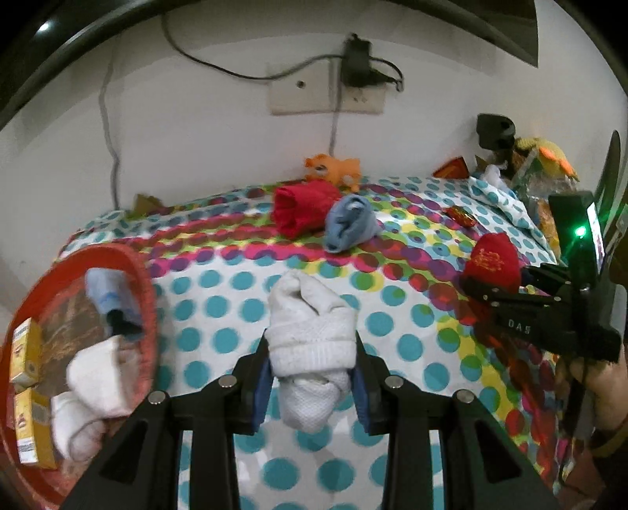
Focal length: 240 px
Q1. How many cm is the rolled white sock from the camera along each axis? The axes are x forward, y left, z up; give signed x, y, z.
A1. 10.3, 0.0, -1.9

